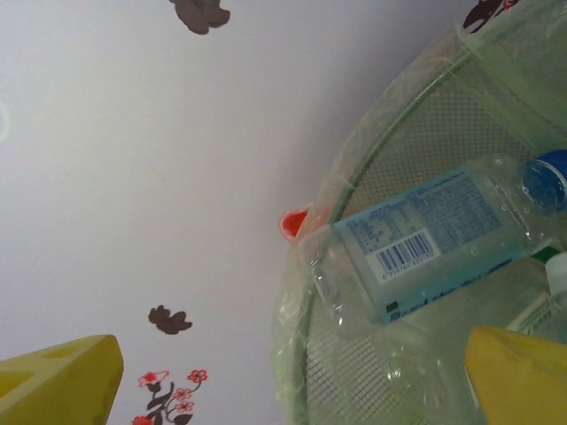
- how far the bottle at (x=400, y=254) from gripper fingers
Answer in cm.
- The fingertips are 8.9 cm from the bottle at (x=400, y=254).
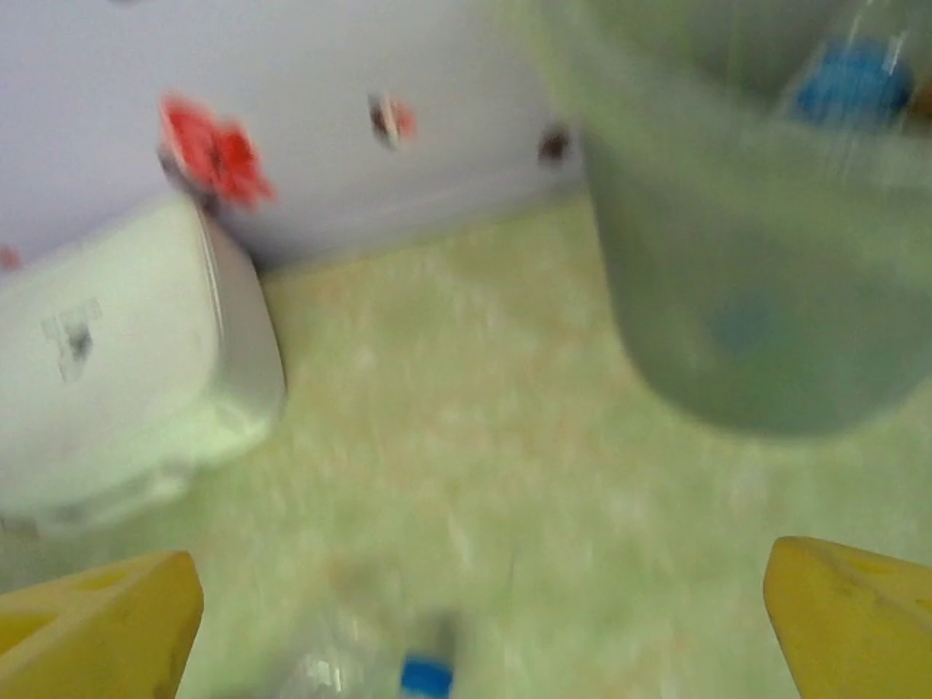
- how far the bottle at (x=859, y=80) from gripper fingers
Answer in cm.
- The fingertips are 32.8 cm from the bottle at (x=859, y=80).
